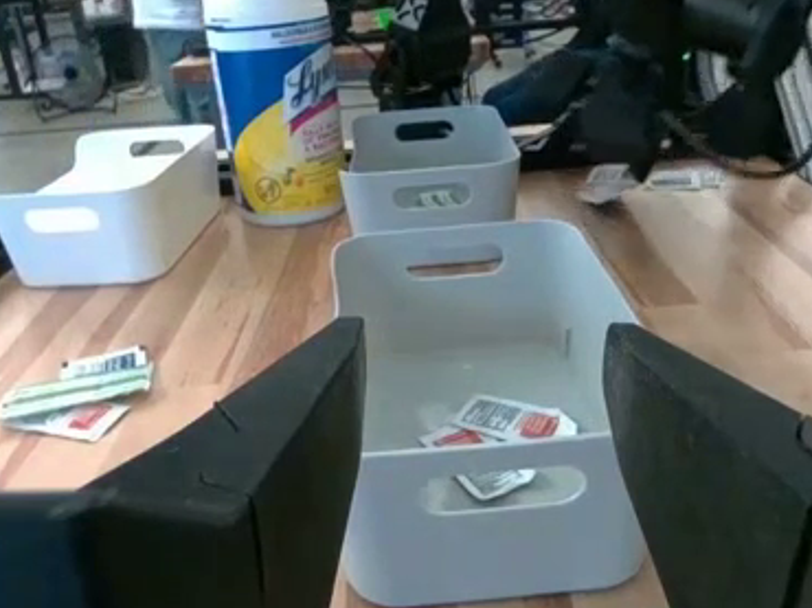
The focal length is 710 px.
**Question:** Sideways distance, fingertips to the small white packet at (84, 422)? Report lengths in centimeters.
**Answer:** left by 21.8 centimeters

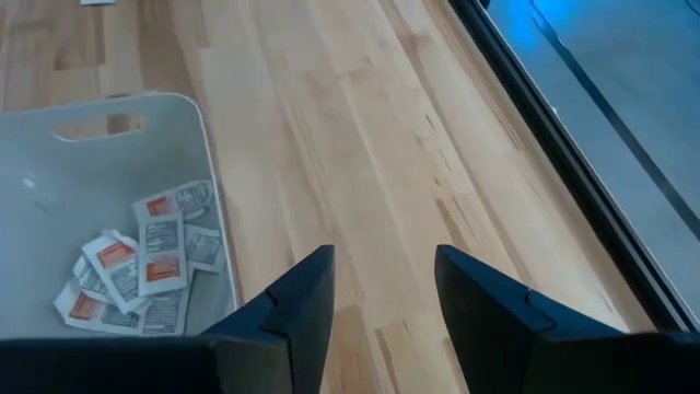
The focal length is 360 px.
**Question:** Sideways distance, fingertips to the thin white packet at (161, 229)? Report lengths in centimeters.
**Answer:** left by 16.3 centimeters

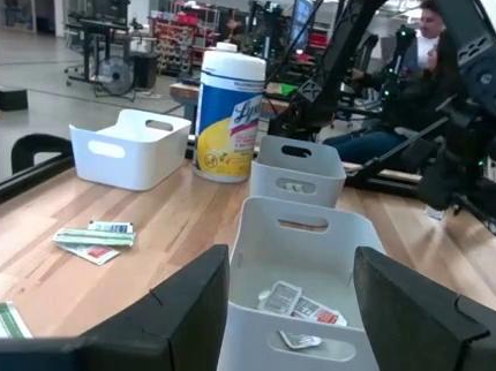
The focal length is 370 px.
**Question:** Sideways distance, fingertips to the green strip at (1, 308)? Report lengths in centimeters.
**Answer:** left by 24.1 centimeters

